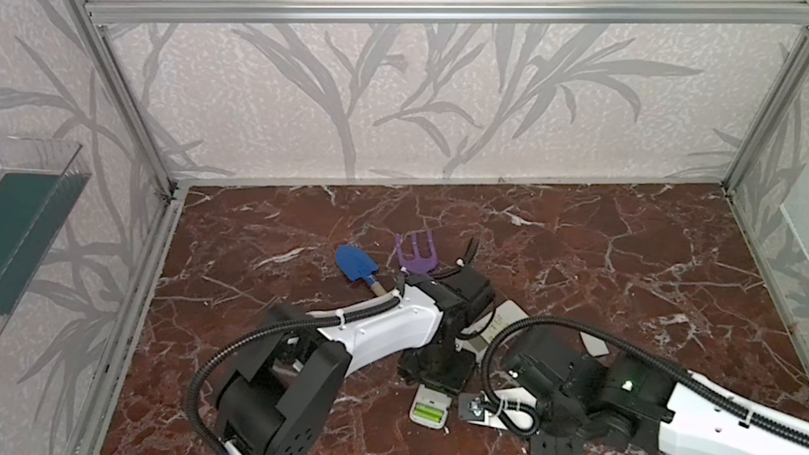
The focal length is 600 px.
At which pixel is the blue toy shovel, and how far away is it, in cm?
(356, 265), 111.1 cm
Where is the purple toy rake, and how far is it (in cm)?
(417, 263), 111.8 cm
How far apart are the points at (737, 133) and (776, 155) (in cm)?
8.4
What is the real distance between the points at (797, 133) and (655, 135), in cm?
24.6
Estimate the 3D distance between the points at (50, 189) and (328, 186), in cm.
58.3
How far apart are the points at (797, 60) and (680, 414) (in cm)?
82.2
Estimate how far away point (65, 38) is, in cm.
95.2
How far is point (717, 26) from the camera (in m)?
1.029
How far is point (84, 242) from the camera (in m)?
1.010
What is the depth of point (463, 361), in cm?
87.0
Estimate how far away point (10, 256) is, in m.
0.650
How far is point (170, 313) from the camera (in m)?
1.051
